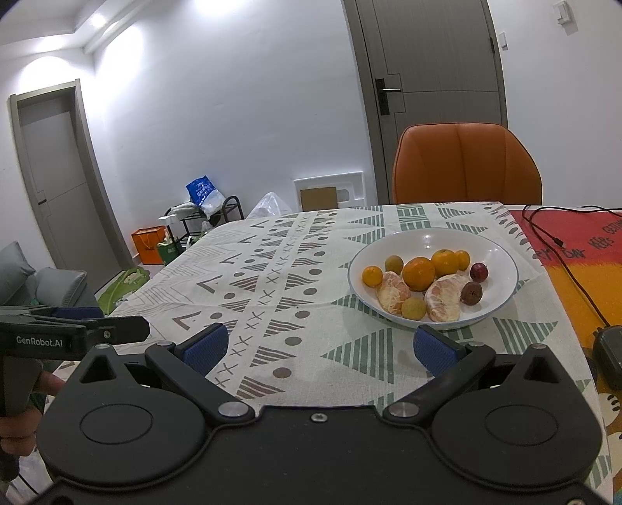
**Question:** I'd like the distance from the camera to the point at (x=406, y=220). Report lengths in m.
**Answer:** Close to 0.524 m.

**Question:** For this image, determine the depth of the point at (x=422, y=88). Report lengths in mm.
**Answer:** 1413 mm.

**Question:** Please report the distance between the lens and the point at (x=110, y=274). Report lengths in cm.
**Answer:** About 231.1 cm from the camera.

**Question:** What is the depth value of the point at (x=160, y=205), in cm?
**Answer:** Around 225.9 cm.

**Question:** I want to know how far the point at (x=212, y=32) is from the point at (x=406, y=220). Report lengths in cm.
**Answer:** Roughly 197.6 cm.

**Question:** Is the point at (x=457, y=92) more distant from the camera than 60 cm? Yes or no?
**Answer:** yes

